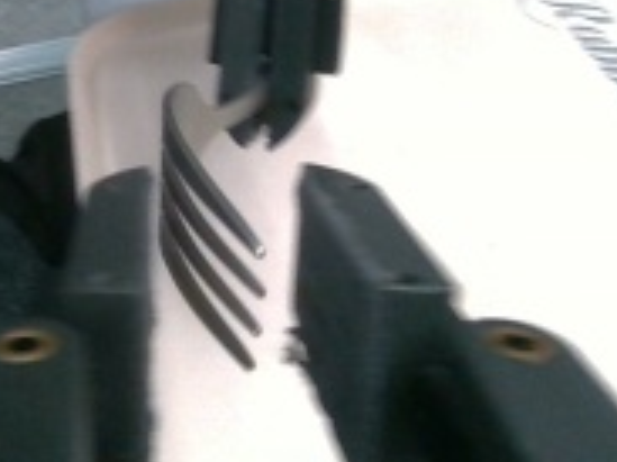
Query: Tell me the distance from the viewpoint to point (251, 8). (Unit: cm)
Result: 17.6 centimetres
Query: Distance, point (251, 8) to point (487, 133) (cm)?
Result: 14.1 centimetres
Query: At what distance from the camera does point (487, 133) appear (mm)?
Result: 291 millimetres
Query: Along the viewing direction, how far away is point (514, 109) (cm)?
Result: 29.9 centimetres
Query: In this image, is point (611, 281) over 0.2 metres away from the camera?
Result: Yes
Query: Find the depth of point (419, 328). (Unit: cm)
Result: 7.9 centimetres
